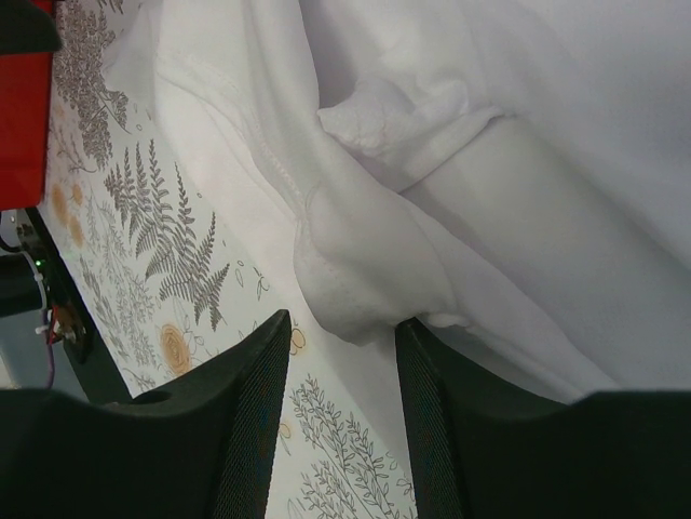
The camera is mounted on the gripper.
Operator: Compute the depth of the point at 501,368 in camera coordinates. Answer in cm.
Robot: 12.2 cm.
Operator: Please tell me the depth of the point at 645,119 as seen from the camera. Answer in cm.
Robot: 9.7 cm.
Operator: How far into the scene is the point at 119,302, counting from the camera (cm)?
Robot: 34.1 cm.
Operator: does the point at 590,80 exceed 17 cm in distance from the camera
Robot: No.
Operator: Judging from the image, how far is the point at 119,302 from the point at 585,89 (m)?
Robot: 0.347 m.
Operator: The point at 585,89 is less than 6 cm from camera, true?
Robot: No.
